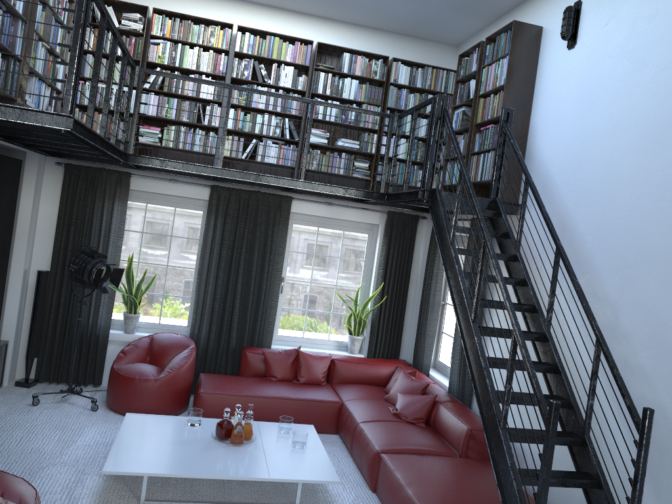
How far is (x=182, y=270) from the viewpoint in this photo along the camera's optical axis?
674 centimetres

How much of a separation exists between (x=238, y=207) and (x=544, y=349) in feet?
12.4

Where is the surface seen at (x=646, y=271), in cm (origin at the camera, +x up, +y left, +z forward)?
(-27, -194, 363)

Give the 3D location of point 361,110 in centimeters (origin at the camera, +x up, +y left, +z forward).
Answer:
(122, -27, 603)

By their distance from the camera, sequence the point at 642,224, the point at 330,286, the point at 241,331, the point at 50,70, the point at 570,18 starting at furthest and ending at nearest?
the point at 330,286 → the point at 241,331 → the point at 50,70 → the point at 570,18 → the point at 642,224

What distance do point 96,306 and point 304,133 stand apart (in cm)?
295

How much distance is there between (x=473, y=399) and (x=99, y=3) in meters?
4.59

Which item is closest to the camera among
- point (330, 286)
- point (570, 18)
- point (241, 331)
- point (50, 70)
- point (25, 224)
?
point (570, 18)

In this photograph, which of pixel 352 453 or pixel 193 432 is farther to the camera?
pixel 352 453

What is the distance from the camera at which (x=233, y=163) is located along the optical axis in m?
6.68

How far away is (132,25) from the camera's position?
243 inches

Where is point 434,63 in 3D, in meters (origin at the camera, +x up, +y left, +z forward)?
(2.04, -1.22, 7.17)

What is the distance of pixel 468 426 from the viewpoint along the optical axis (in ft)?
16.0

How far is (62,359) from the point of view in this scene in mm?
6237

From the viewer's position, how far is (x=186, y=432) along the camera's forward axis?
4.81 meters

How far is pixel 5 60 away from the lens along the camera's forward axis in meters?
4.10

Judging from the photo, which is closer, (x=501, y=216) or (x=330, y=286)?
(x=501, y=216)

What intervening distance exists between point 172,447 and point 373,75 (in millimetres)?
4472

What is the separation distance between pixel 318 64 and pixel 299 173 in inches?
49.5

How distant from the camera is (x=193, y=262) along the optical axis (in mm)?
6770

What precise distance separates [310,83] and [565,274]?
12.1ft

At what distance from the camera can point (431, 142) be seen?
5.01 meters

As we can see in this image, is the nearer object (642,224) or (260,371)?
(642,224)
